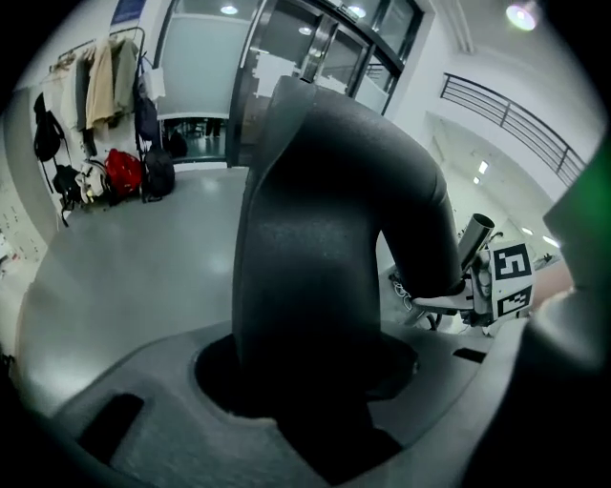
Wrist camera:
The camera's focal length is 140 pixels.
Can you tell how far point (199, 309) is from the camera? The depth is 0.53 metres.
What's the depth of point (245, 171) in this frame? Its depth is about 1.73 metres.
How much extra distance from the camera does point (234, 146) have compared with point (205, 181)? About 0.24 metres further away.
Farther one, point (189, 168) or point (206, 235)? Point (189, 168) is deeper.
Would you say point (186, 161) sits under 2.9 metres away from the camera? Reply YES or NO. YES
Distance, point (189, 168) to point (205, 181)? 0.46 metres
